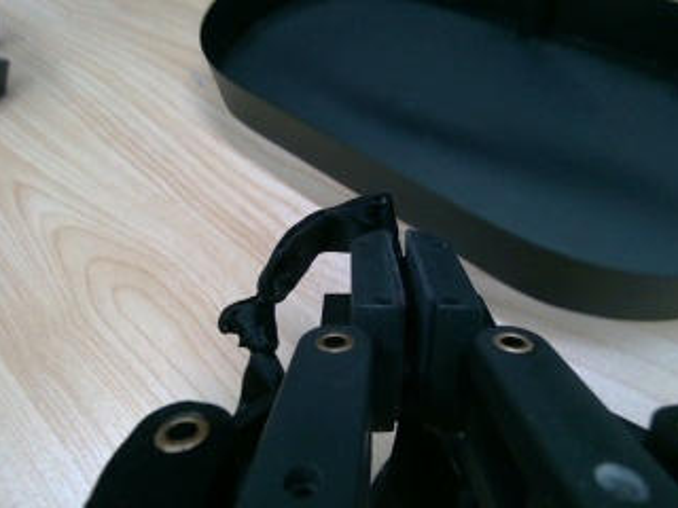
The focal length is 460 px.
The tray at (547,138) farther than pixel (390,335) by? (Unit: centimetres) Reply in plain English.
Roughly 12.4 cm farther from the camera.

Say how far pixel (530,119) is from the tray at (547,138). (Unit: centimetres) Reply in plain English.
Around 1.4 cm, point to point.

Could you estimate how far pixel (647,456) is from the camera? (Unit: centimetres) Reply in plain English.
4.8 cm.

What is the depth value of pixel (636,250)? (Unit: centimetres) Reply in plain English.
Depth: 16.5 cm.

